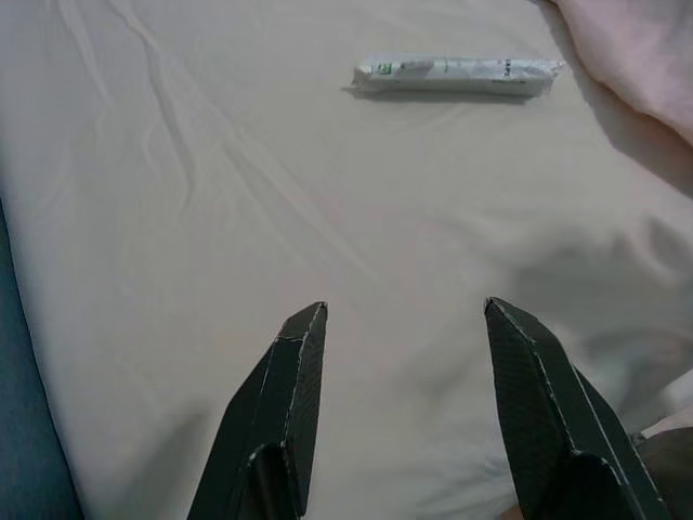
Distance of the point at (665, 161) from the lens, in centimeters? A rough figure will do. 29
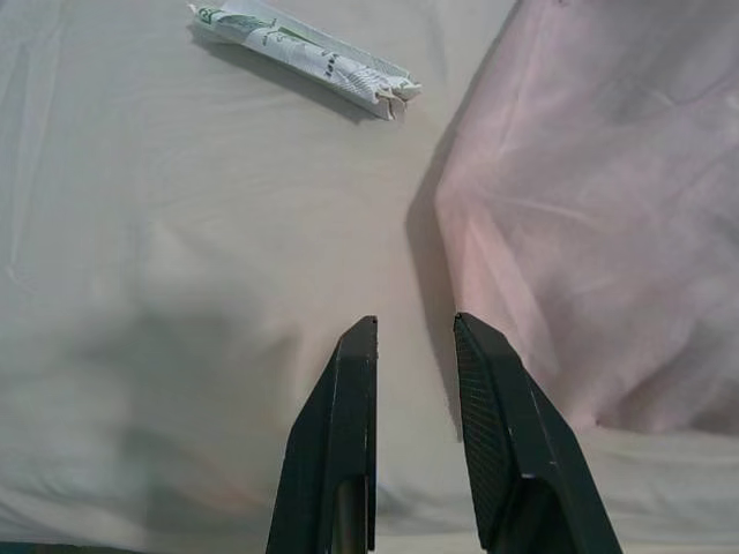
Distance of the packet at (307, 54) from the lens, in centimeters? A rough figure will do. 25
